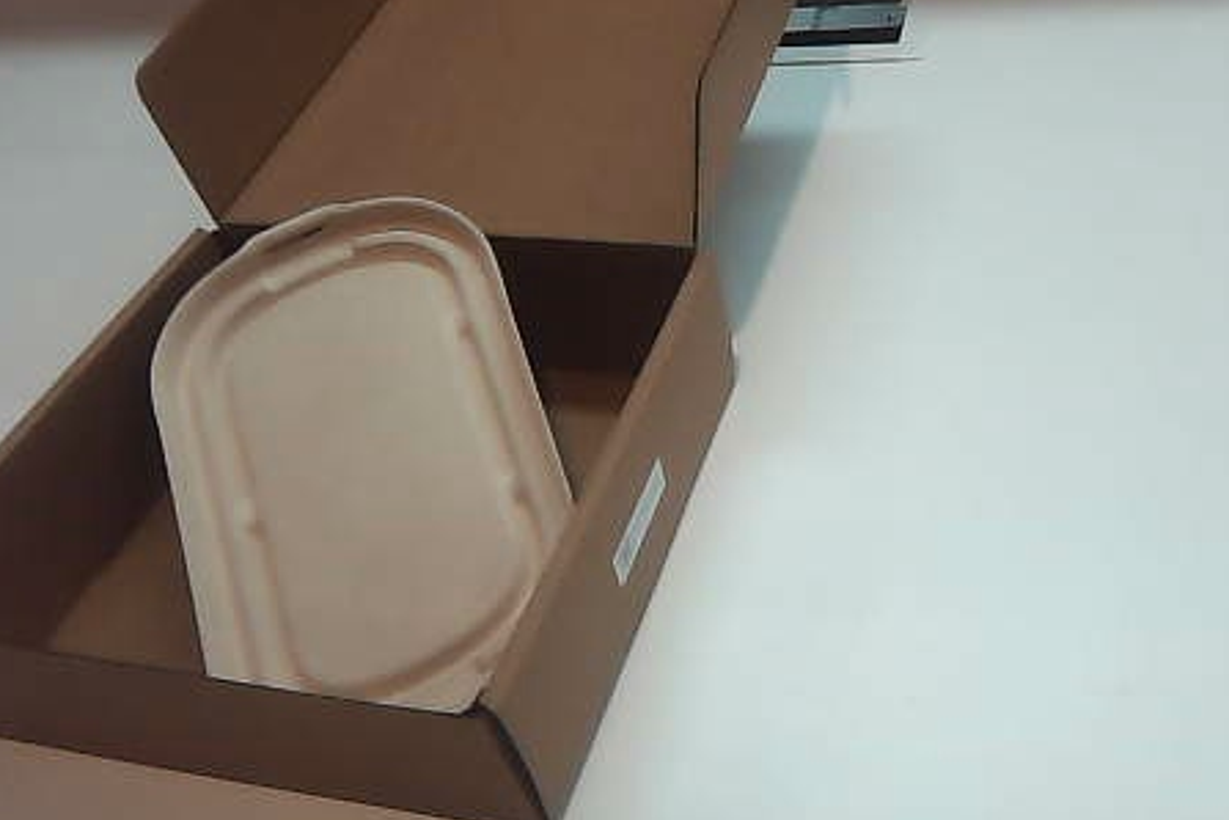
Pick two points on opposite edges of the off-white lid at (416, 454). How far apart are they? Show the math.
Physical size ≈ 12.5 cm
Opposite edges: (175, 503), (547, 428)
Size in the image = √((547 − 175)² + (503 − 428)²) = 379 px
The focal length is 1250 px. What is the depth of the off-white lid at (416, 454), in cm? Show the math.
Depth = focal length × physical size ÷ size in the image = 1250 × 12.5 ÷ 379 = 41.2 cm
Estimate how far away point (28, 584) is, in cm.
41.1
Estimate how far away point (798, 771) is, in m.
0.349
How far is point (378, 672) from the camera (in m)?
0.371
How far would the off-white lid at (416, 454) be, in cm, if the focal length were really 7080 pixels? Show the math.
Depth = focal length × physical size ÷ size in the image = 7080 × 12.5 ÷ 379 = 233.5 cm
